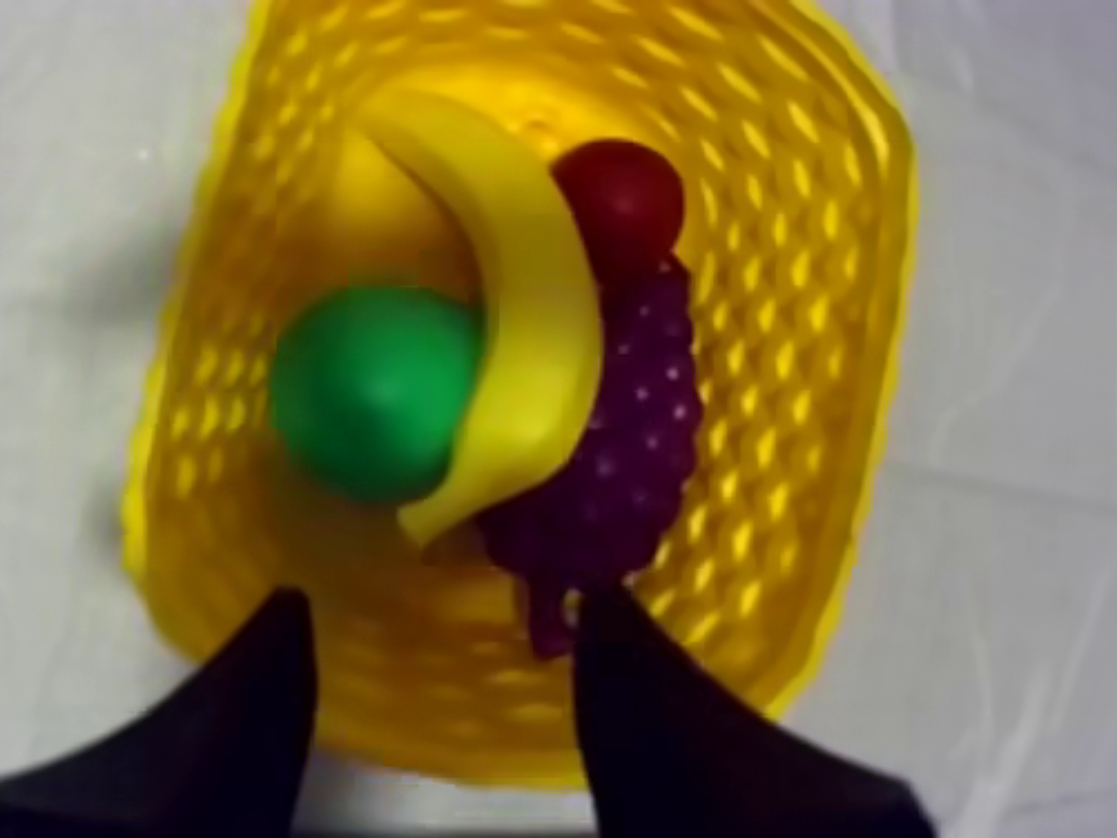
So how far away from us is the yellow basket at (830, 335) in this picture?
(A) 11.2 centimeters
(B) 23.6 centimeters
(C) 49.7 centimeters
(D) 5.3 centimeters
B
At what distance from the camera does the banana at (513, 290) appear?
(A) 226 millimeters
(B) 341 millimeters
A
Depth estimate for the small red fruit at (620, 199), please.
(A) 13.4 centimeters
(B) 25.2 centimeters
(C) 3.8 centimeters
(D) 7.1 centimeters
B
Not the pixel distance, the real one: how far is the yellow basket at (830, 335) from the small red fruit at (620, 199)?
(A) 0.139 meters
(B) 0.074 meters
B
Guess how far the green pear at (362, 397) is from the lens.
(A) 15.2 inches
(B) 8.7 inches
B
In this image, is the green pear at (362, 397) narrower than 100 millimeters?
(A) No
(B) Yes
B
